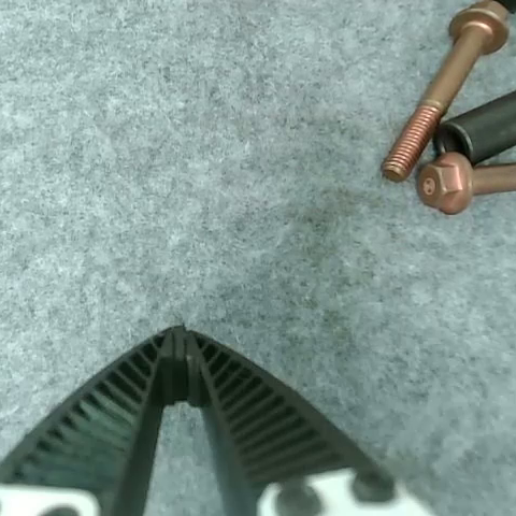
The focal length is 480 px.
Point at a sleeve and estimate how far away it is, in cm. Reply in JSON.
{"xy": [497, 120], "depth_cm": 16.2}
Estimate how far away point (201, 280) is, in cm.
16.1
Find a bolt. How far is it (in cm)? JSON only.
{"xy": [443, 90], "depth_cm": 17.4}
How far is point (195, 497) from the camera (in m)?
0.142
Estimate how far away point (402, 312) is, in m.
0.160
